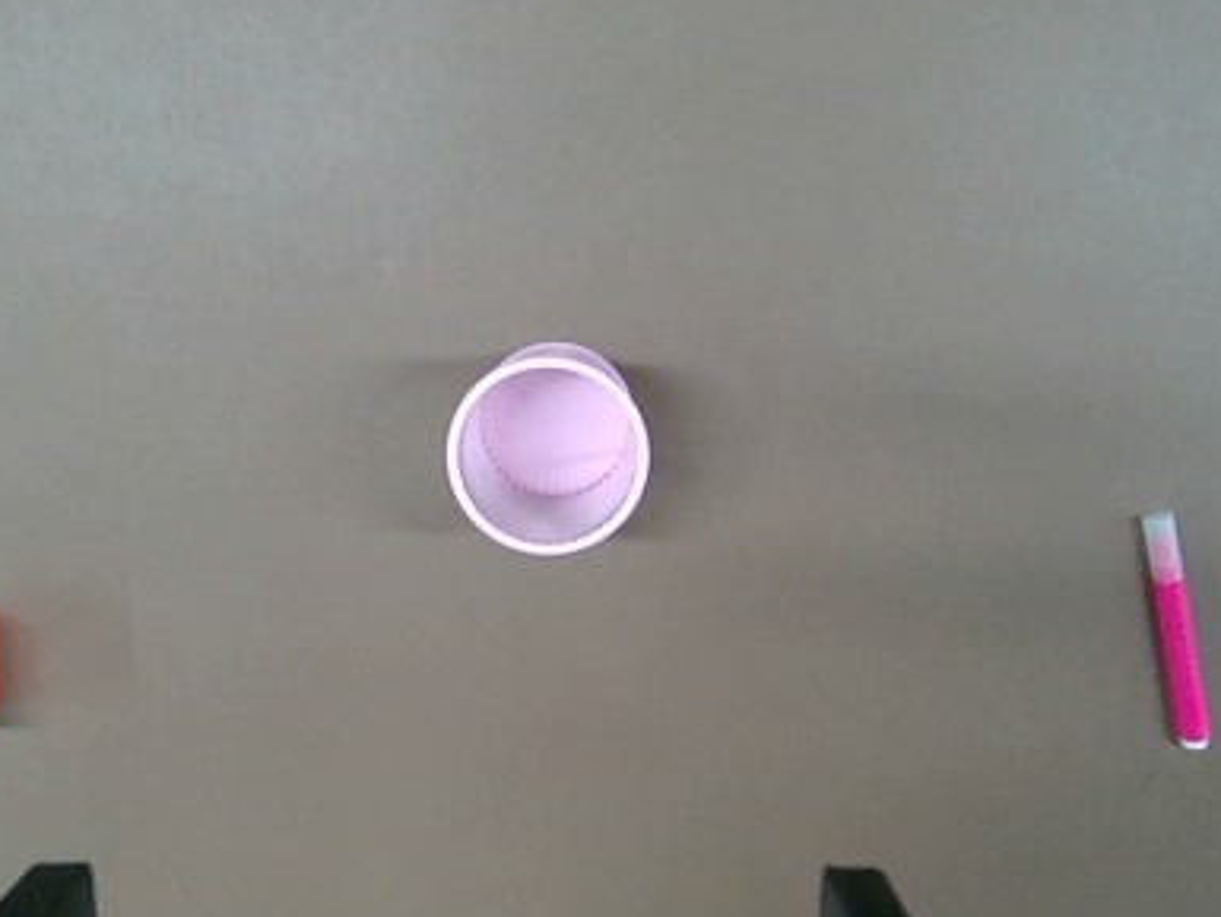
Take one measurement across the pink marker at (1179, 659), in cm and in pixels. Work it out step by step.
Actual size ≈ 12.8 cm
Edge pixels: (1154, 515), (1195, 747)
Size in pixels = sqrt((1195 - 1154)^2 + (747 - 515)^2) = 236 px
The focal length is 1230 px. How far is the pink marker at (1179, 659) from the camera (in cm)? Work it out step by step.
Distance = focal length * actual size / size in pixels = 1230 * 12.8 / 236 = 66.7 cm
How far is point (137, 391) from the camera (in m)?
0.65
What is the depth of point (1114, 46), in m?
0.59
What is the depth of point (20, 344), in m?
0.65
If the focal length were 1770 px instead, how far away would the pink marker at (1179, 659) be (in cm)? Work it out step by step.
Distance = focal length * actual size / size in pixels = 1770 * 12.8 / 236 = 96.0 cm
